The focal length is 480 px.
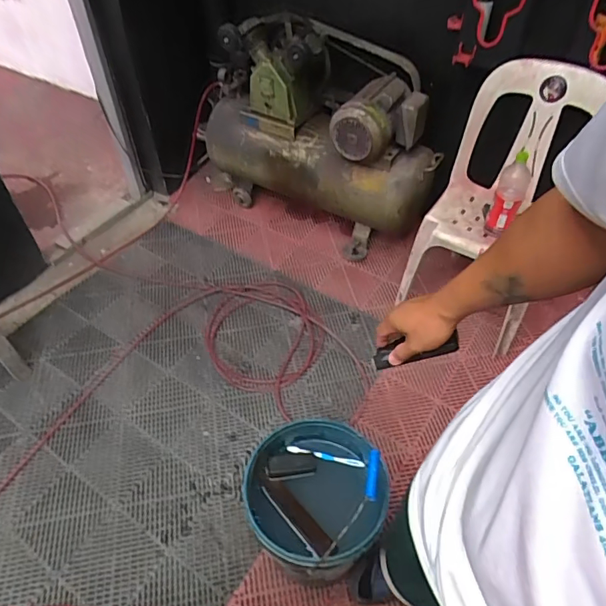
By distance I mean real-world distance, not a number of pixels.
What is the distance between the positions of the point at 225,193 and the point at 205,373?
106.6 cm

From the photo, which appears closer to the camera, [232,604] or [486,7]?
[232,604]

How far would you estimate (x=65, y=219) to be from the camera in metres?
2.522

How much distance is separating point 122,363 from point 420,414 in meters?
1.026

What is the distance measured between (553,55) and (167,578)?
1822 millimetres

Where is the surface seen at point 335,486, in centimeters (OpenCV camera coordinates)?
(7.6, 43.2, 111.9)

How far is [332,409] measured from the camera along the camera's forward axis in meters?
1.516

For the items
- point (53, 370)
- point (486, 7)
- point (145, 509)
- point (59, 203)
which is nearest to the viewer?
point (145, 509)

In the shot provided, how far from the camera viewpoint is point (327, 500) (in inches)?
43.39

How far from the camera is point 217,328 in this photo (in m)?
1.775

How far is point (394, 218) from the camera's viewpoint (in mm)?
1880

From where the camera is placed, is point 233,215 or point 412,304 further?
point 233,215

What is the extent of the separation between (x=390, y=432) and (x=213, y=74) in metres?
1.687

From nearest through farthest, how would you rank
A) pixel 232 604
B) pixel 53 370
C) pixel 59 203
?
pixel 232 604
pixel 53 370
pixel 59 203

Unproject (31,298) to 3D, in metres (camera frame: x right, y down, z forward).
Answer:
(-1.144, -0.018, 2.004)

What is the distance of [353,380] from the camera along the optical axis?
159.0 centimetres

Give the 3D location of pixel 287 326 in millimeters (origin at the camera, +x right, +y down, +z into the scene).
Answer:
(-58, 84, 1747)

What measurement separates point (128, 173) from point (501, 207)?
179.6cm

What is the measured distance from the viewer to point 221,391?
5.152ft

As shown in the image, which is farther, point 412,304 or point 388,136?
point 388,136

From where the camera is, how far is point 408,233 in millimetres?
1983

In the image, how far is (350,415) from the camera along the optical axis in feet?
4.927

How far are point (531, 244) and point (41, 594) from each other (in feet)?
4.498
